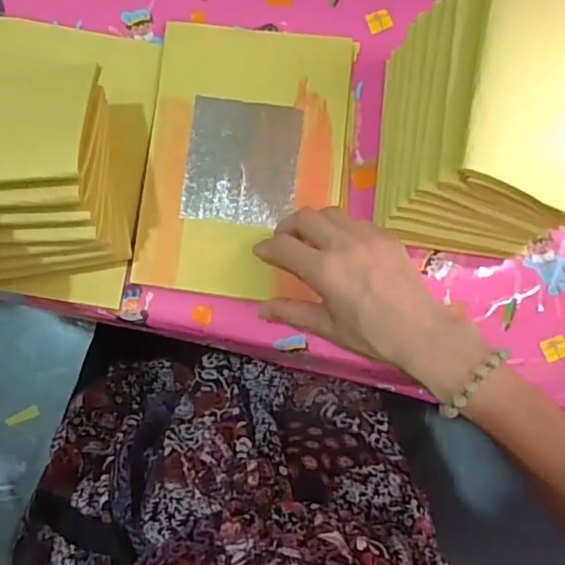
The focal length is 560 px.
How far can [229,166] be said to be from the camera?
461 millimetres

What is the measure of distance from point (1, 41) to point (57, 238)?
0.657ft

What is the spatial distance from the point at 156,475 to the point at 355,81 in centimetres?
38.1

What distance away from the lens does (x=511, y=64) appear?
0.394 meters

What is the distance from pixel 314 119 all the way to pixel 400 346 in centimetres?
21.7

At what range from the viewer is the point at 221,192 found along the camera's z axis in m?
0.457

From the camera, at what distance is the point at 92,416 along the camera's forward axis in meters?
0.562

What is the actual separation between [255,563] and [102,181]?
0.276 meters

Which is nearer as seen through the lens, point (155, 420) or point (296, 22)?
point (296, 22)

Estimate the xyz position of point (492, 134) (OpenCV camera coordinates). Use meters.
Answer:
(0.134, -0.097, 0.381)

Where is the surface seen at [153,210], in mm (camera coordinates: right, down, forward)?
(-106, -59, 445)

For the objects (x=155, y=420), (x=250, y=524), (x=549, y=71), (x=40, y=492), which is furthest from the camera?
(x=155, y=420)

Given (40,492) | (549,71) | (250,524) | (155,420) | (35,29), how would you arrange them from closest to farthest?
1. (250,524)
2. (549,71)
3. (35,29)
4. (40,492)
5. (155,420)

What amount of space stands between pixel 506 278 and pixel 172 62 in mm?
331

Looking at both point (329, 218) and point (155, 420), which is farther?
point (155, 420)

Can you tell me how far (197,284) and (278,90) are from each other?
0.591 ft

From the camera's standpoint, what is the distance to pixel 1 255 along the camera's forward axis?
384 millimetres

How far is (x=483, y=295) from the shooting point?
0.478 meters

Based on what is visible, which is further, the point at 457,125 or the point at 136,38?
the point at 136,38

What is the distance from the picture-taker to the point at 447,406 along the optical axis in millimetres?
362

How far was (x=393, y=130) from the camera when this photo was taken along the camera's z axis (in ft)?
1.500

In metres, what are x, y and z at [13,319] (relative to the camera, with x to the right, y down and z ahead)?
(-0.568, 0.078, 1.115)

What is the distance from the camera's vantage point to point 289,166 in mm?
470
